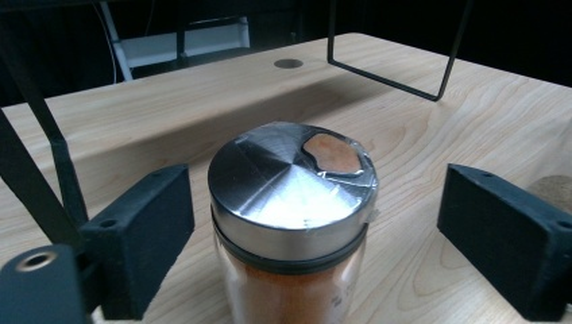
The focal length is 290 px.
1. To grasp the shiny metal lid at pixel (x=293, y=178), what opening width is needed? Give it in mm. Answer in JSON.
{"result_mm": 34}
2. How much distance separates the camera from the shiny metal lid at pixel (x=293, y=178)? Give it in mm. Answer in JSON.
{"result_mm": 63}
